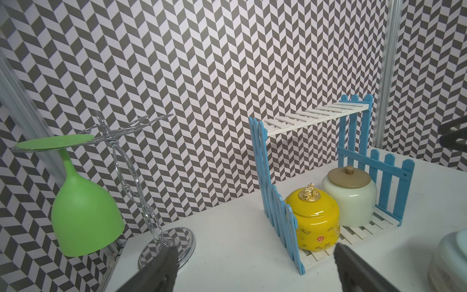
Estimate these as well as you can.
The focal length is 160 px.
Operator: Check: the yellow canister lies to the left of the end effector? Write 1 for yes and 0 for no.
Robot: 0
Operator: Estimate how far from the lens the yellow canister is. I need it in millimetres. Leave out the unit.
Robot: 362
